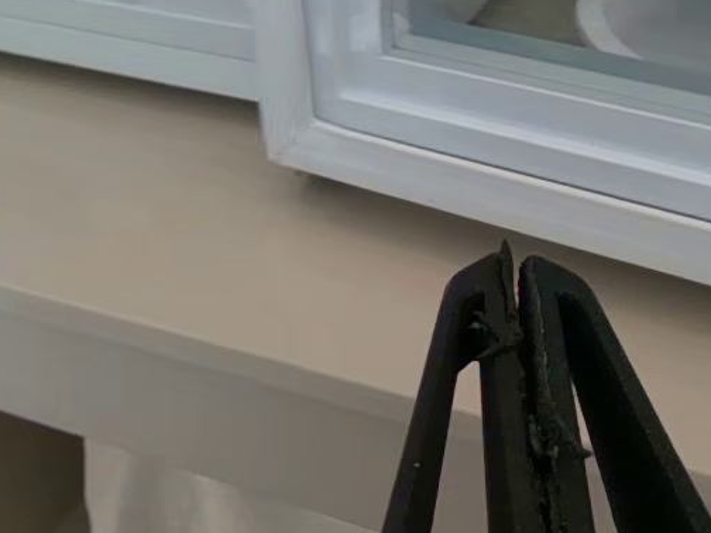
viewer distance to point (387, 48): 13.1in
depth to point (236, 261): 14.3in
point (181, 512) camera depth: 24.7in
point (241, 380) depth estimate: 13.1in
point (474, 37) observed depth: 13.3in
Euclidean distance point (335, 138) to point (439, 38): 2.1in
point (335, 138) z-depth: 13.8in
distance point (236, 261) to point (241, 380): 2.1in
